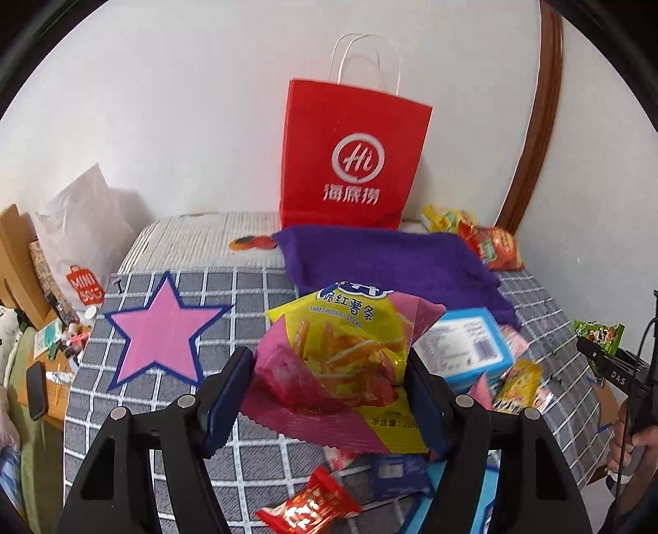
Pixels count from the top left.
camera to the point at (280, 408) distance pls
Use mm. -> 95 millimeters.
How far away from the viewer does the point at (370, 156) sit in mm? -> 357 millimeters.
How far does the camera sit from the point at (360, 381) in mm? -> 89 millimeters.
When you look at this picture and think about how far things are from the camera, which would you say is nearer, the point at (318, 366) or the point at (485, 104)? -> The point at (318, 366).
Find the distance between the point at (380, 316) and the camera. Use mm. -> 98 millimeters.
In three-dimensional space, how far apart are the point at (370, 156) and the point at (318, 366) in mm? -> 362 millimeters.
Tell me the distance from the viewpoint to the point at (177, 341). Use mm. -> 252 millimeters.
